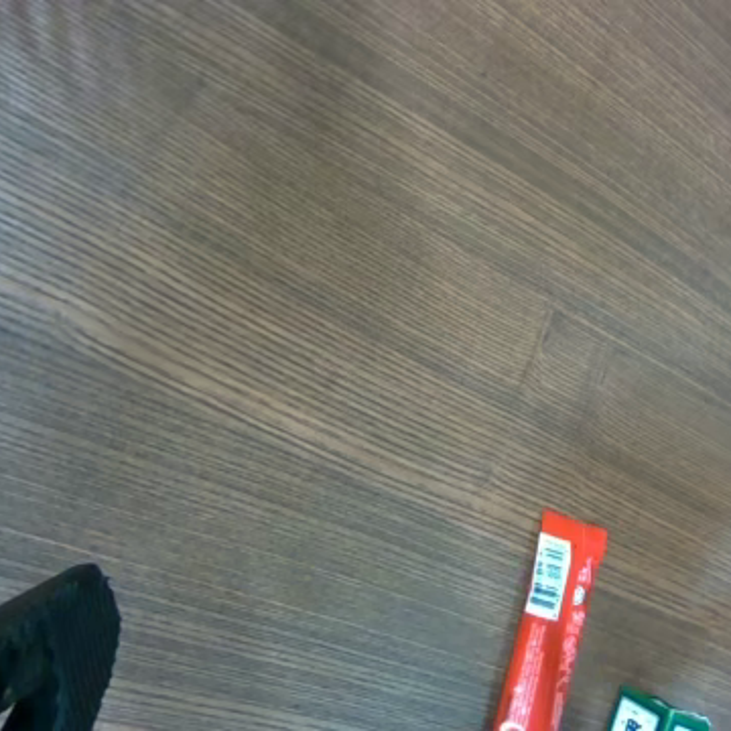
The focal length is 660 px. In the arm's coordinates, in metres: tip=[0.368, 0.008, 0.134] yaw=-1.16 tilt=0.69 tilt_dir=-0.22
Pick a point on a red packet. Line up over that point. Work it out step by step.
Red packet: pixel (573, 541)
Going straight down, the gripper lands at: (253, 496)
Offset right in the image ≈ 0.135 m
Offset up in the image ≈ -0.025 m
Image right, in the arm's axes = (cos(yaw), sin(yaw)) = (cos(-1.16), sin(-1.16)) = (0.399, -0.917)
Image up, in the arm's axes = (-sin(yaw), cos(yaw)) = (0.917, 0.399)
Move = offset right * image right + offset up * image up = 0.135 * (0.399, -0.917) + (-0.025) * (0.917, 0.399) = (0.031, -0.134) m
Goal = tip + move = (0.368, 0.008) + (0.031, -0.134) = (0.399, -0.126) m
Length of the move = sqrt(0.031^2 + (-0.134)^2) = 0.138 m
Lined up already (within 0.02 m)? 0.138 >= 0.02, so no
